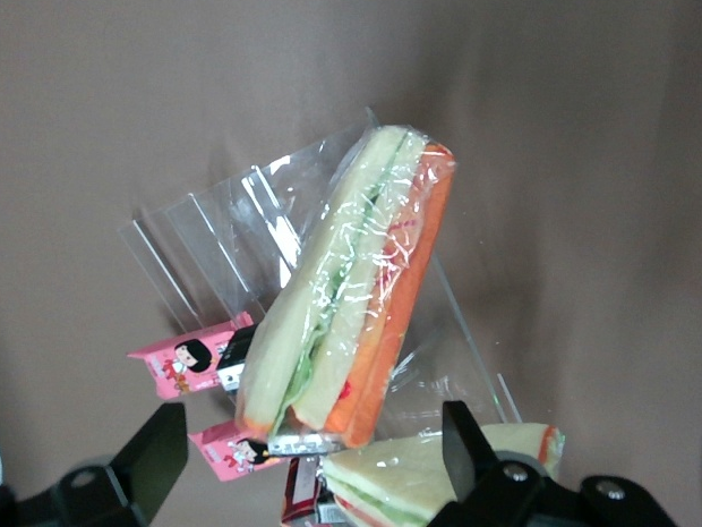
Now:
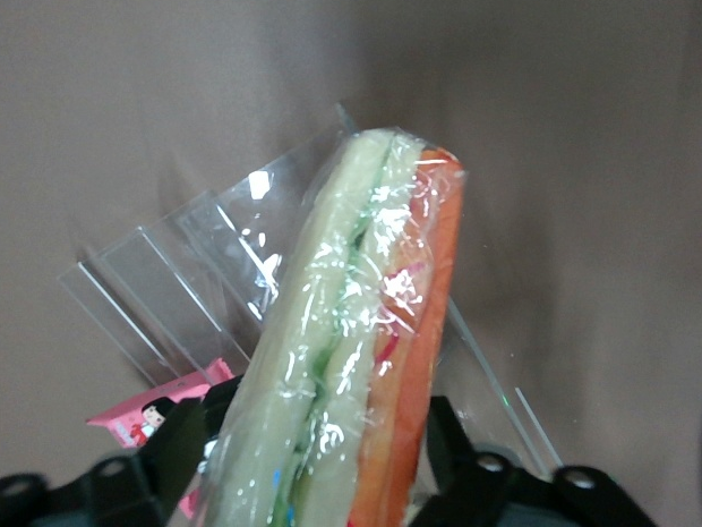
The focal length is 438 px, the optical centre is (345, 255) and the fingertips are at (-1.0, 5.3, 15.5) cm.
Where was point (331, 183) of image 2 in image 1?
[357, 160]
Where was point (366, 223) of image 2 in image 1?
[380, 189]
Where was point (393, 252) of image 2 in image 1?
[397, 210]
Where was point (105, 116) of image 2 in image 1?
[174, 99]
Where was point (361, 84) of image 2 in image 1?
[388, 92]
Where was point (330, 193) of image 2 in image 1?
[356, 166]
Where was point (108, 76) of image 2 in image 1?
[180, 66]
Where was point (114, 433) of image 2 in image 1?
[149, 366]
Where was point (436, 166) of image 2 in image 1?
[436, 156]
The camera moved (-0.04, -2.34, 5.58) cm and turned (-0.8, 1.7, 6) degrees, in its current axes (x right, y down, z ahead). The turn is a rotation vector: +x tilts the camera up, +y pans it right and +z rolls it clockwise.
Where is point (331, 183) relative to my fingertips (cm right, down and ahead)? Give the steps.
Match in image 1: (357, 160)
Lens distortion: small
Without the rotation = (357, 160) rotated by (0.8, -1.7, -6) degrees = (334, 154)
Disparity in y = 154 - 183 = -29 px
Pixels from centre = 154 - 255 = -101 px
Depth = (focal length * move down - pixels from centre * move ahead) / disparity = (438 * (-2.34) - (-101) * 5.58) / (-29) = (-1024.92 - (-563.58)) / (-29) = -461.34 / (-29) = 15.9 cm
Right of the camera = (x - centre x) * depth / focal length = (331 - 345) * 15.9 / 438 = -0.5 cm
Down from the camera = (y - centre y) * depth / focal length = (183 - 255) * 15.9 / 438 = -2.6 cm
From the fingertips = (right, down, depth) - fingertips = (-0.5, -2.6, 15.9) - (-1.0, 5.3, 15.5) = (0.5, -7.9, 0.4) cm
Would the fingertips close on that exact spot? no
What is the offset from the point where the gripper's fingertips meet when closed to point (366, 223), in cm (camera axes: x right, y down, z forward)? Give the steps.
Match in image 1: (380, 189)
Lens distortion: small
Without the rotation = (380, 189) rotated by (0.8, -1.7, -6) degrees = (360, 180)
Disparity in y = 180 - 223 = -43 px
Pixels from centre = 180 - 255 = -75 px
Depth = (focal length * move down - pixels from centre * move ahead) / disparity = (438 * (-2.34) - (-75) * 5.58) / (-43) = (-1024.92 - (-418.5)) / (-43) = -606.42 / (-43) = 14.1 cm
Right of the camera = (x - centre x) * depth / focal length = (366 - 345) * 14.1 / 438 = 0.7 cm
Down from the camera = (y - centre y) * depth / focal length = (223 - 255) * 14.1 / 438 = -1.0 cm
From the fingertips = (right, down, depth) - fingertips = (0.7, -1.0, 14.1) - (-1.0, 5.3, 15.5) = (1.7, -6.3, -1.4) cm
Would the fingertips close on that exact spot? no
